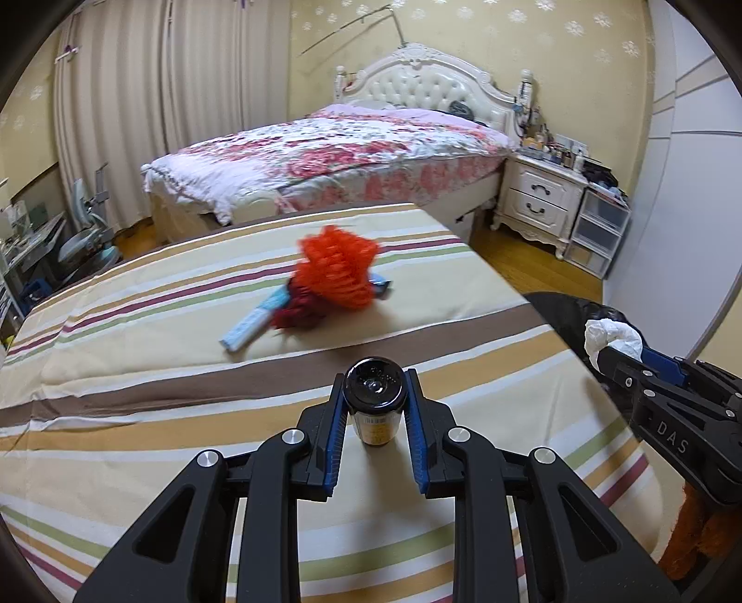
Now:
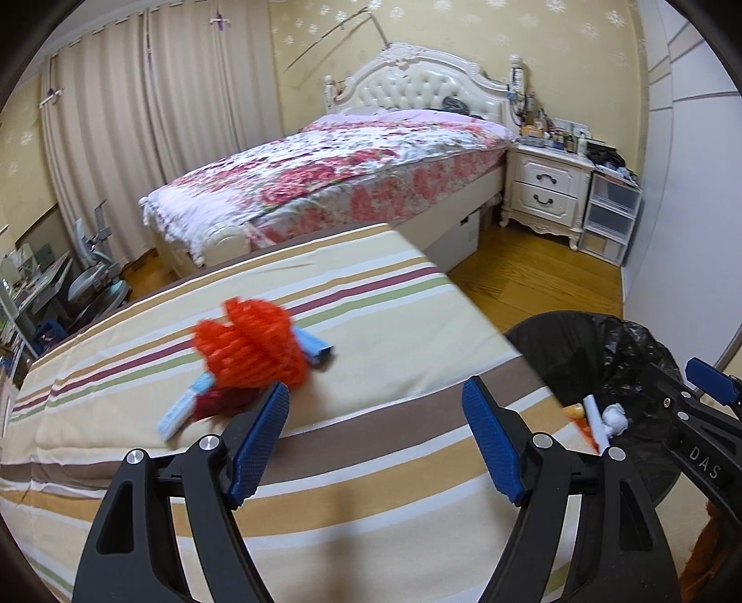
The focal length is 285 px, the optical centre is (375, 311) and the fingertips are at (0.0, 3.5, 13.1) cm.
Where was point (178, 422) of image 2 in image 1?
[249, 334]
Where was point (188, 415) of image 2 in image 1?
[259, 329]
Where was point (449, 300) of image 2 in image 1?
[474, 261]
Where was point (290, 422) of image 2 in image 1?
[361, 333]
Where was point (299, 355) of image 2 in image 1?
[368, 283]
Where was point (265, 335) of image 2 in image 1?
[361, 253]
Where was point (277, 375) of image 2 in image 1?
[355, 292]
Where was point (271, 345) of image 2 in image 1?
[362, 263]
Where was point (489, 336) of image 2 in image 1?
[506, 288]
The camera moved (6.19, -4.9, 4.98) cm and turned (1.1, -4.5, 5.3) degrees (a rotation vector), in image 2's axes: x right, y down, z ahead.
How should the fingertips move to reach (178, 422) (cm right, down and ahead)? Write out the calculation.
Match in image 1: (249, 334)
Lens distortion: too large to triangulate
Depth by eye ≈ 15.5 cm
Right of the camera ≈ -14.0 cm
Down from the camera ≈ 7.9 cm
From the fingertips = (right, down, depth) - fingertips = (-14.0, 7.9, 15.5) - (0.0, 3.5, 13.1) = (-14.0, 4.4, 2.4) cm
Between the fingers? no
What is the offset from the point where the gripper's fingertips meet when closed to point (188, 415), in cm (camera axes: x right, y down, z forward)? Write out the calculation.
Match in image 1: (259, 329)
Lens distortion: too large to triangulate
Depth by eye ≈ 16.4 cm
Right of the camera ≈ -13.5 cm
Down from the camera ≈ 7.6 cm
From the fingertips = (right, down, depth) - fingertips = (-13.5, 7.6, 16.4) - (0.0, 3.5, 13.1) = (-13.5, 4.1, 3.3) cm
Between the fingers? no
